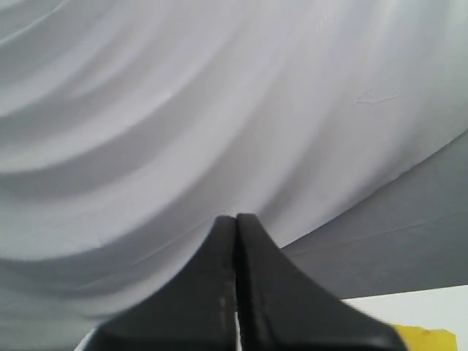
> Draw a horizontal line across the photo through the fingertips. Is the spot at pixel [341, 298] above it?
No.
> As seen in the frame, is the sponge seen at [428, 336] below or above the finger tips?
In the frame, the sponge seen at [428, 336] is below the finger tips.
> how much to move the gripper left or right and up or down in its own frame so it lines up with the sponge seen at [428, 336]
It's 8.5 inches right and 10.0 inches down in the gripper's frame.
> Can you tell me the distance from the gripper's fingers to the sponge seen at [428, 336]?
15.5 inches in a straight line.
